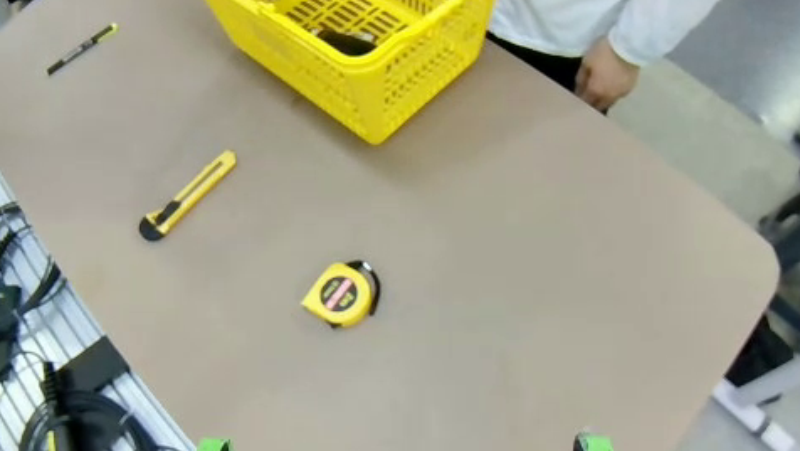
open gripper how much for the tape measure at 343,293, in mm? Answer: 66 mm
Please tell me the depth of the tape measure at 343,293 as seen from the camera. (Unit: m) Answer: 0.612 m
